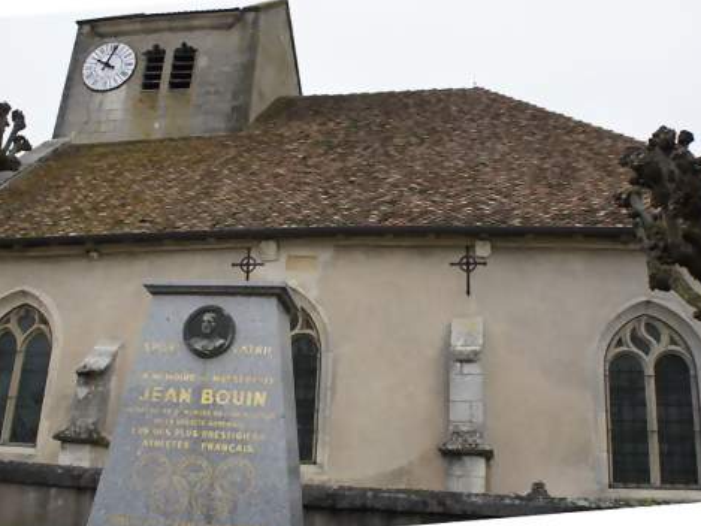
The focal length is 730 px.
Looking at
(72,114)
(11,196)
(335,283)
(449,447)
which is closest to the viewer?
(449,447)

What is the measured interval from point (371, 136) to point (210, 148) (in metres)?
3.22

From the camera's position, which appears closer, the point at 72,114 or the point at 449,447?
the point at 449,447

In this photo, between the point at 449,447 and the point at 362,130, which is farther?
the point at 362,130

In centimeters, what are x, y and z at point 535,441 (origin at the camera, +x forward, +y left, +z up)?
(926, -236, -227)

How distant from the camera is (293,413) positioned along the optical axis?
5.48 meters

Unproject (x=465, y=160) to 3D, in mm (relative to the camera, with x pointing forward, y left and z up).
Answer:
(12282, -1938, 1725)

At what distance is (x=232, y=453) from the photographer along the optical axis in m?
5.13

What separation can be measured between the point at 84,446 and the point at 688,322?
26.4 feet

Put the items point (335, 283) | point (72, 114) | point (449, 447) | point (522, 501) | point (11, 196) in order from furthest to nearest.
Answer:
point (72, 114)
point (11, 196)
point (335, 283)
point (449, 447)
point (522, 501)

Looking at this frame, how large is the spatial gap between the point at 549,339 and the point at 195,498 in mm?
6025

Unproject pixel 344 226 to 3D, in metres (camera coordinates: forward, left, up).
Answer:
(10.11, 0.08, 0.51)

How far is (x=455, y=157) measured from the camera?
12452 mm

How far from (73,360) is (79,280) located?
126 cm

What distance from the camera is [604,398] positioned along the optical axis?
9.45 m

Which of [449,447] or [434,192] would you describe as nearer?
[449,447]

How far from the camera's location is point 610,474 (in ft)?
29.9

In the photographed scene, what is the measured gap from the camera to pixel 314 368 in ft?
33.4

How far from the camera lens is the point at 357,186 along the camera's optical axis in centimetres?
1164

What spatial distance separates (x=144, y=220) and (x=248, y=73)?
20.7 ft

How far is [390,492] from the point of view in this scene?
6.09 m

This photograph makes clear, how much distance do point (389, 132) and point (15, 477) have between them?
9472mm

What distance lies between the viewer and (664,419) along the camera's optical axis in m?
9.39
